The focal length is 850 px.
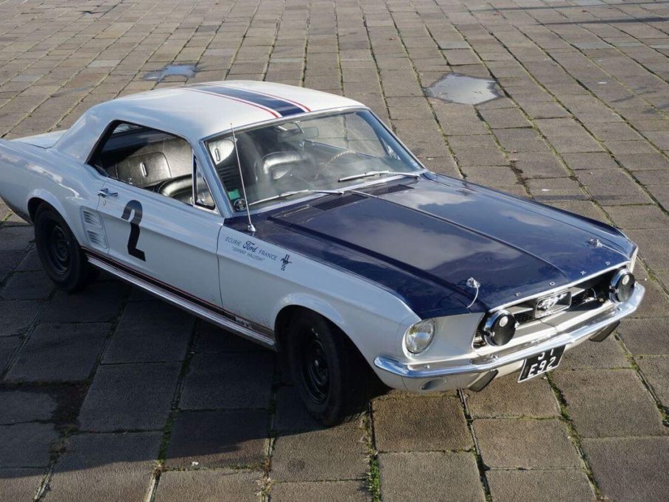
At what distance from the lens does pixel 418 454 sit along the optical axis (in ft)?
13.4

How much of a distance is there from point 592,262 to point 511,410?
0.88 metres

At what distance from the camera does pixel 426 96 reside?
10.8 meters

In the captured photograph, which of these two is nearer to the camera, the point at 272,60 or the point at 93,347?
the point at 93,347

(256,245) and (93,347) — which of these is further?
(93,347)

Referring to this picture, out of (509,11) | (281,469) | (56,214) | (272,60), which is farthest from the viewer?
(509,11)

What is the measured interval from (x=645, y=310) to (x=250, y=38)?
34.4ft

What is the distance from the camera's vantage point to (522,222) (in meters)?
4.64

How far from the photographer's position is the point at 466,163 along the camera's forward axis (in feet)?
27.5

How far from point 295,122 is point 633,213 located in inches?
133

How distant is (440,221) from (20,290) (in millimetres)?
3260

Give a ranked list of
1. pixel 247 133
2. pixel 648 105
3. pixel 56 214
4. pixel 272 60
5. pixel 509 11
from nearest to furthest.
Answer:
1. pixel 247 133
2. pixel 56 214
3. pixel 648 105
4. pixel 272 60
5. pixel 509 11

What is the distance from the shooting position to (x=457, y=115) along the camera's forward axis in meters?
9.97

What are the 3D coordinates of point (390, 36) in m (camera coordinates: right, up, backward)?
(0.96, 3.65, -14.44)

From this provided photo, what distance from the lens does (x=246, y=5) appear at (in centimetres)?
1800

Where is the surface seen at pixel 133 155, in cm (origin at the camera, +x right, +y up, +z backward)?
(-135, 64, -566)

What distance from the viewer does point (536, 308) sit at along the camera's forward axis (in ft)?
13.4

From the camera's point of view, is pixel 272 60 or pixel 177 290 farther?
pixel 272 60

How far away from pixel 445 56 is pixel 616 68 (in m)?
2.47

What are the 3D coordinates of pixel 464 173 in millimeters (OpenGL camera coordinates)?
(1240, 738, -8110)

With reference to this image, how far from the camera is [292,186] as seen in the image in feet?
16.3

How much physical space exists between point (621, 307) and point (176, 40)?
11790 mm

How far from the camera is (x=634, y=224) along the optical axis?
22.6ft
